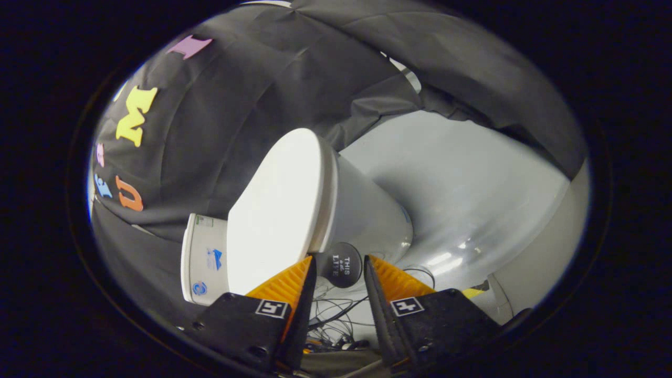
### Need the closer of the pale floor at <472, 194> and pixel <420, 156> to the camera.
the pale floor at <472, 194>

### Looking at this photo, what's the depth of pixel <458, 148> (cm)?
36.0 centimeters

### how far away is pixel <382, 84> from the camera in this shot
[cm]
59.9 centimeters

